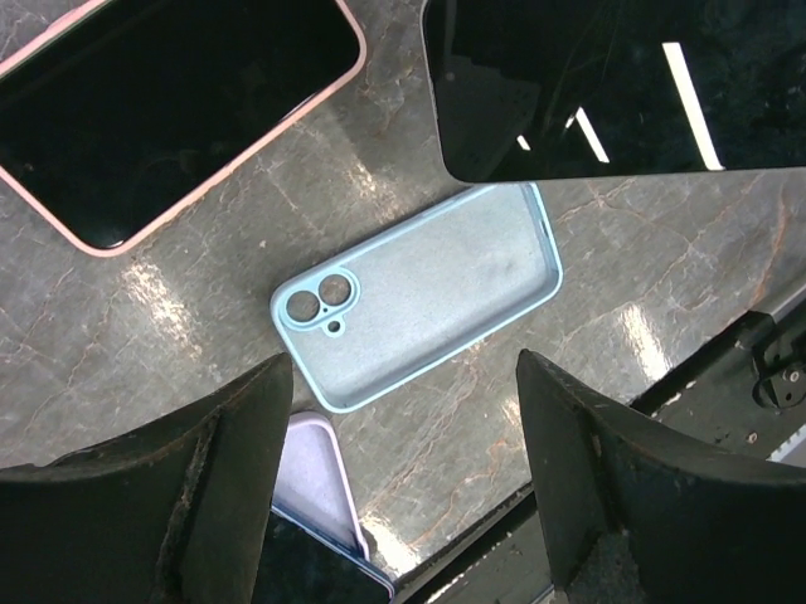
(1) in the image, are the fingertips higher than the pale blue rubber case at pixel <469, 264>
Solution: no
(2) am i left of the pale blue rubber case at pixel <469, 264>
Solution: yes
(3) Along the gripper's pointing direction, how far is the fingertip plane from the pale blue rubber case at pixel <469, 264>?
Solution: 108 mm
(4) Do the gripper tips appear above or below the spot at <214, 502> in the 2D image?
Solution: above
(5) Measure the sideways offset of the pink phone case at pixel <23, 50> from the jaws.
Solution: left: 140 mm
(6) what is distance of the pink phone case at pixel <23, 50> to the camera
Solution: 179 mm
